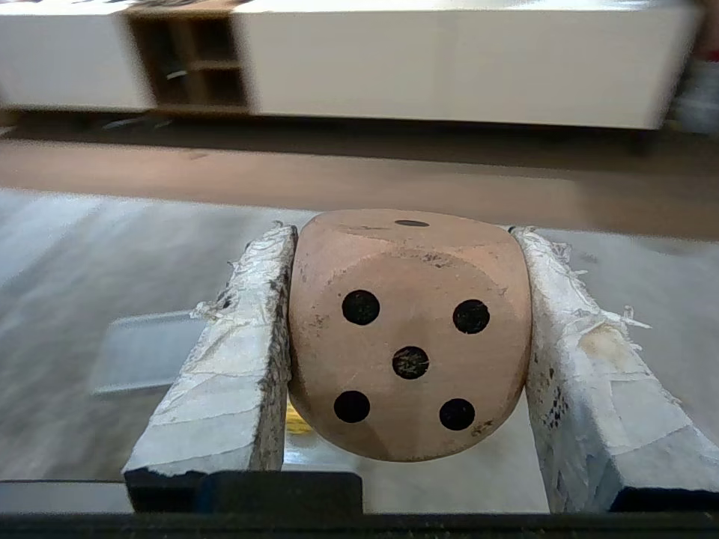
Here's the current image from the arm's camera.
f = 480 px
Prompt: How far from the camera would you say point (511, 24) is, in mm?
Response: In camera coordinates, point (511, 24) has a depth of 1225 millimeters.

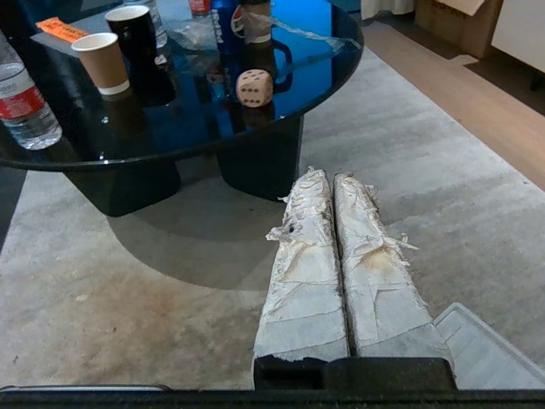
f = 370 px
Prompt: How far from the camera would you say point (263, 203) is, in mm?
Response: In camera coordinates, point (263, 203) has a depth of 1092 millimeters.

